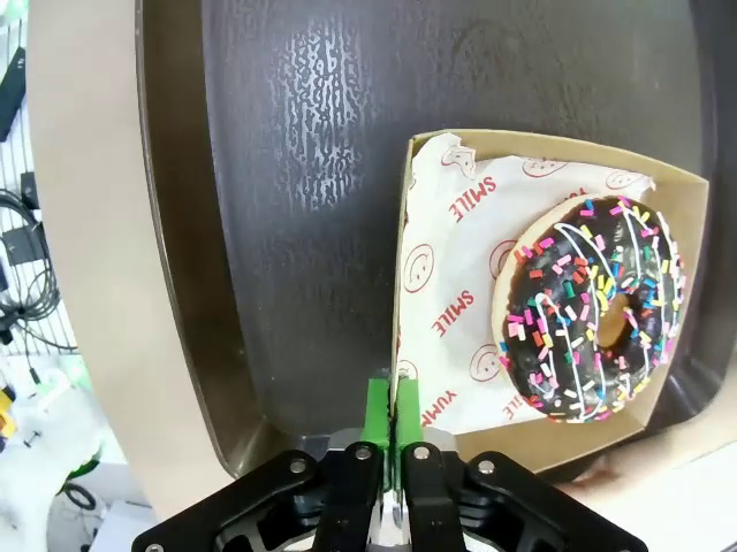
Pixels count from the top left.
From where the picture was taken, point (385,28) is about 31 cm away.
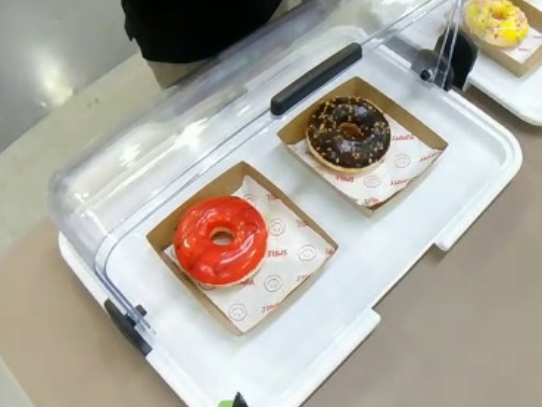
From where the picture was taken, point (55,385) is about 48 cm away.
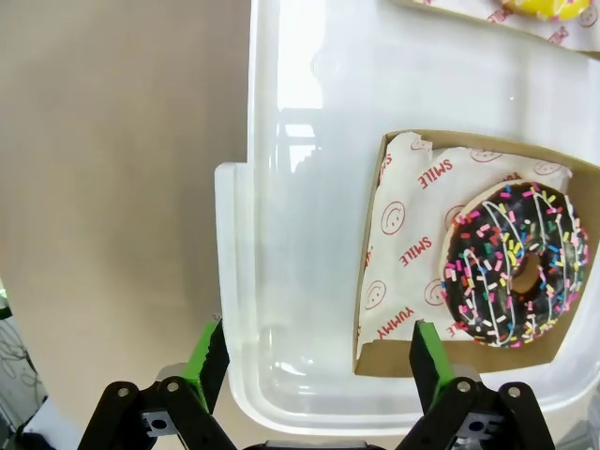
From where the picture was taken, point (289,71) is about 16 cm away.
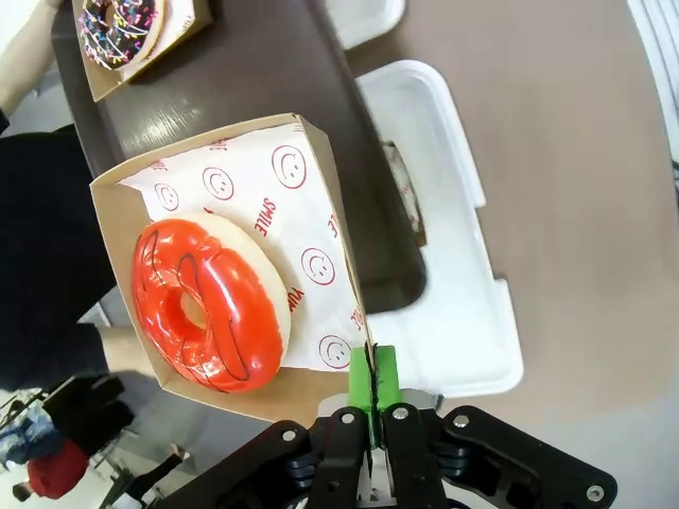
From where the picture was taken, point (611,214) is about 38 cm away.
